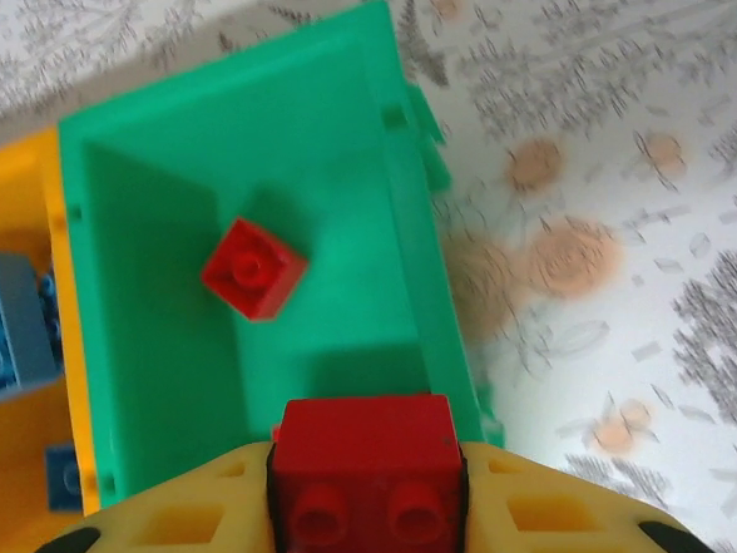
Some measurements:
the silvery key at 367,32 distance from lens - silvery key not visible
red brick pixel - 362,472
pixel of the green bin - 412,220
